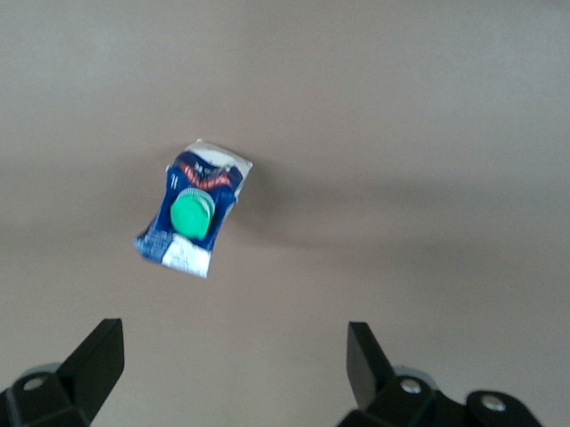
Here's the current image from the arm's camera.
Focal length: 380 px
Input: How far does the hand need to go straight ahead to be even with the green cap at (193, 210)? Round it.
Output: 14 centimetres
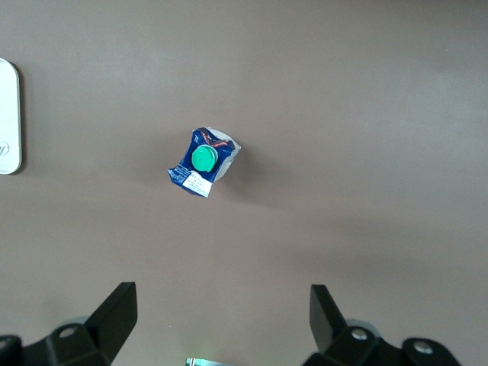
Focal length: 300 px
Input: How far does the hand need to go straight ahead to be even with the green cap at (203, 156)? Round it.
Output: 24 centimetres
